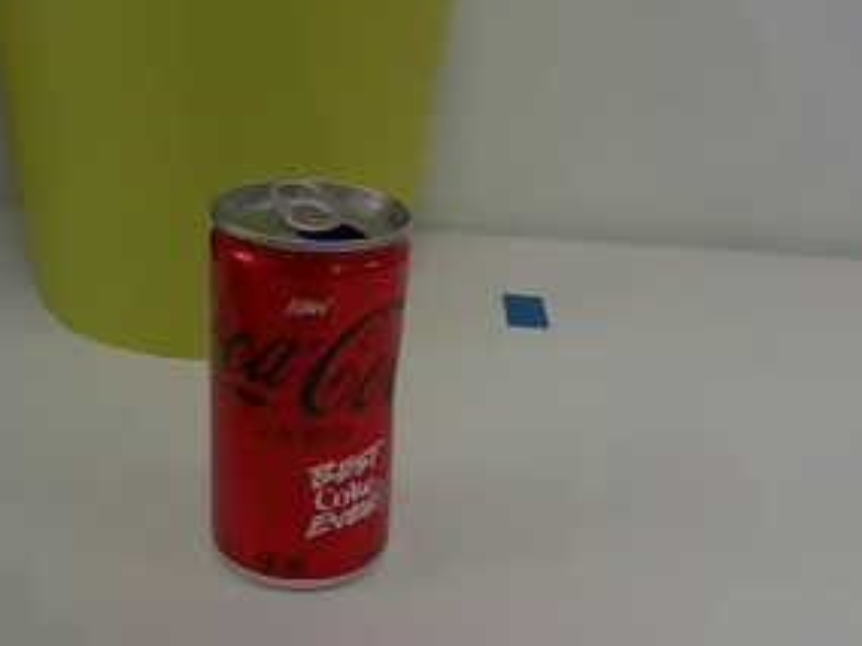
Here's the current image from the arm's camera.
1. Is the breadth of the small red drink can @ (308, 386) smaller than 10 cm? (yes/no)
Yes.
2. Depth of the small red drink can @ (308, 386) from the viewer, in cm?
Looks like 30.4 cm.
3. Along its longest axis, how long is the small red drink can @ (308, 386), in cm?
My estimate is 11.1 cm.
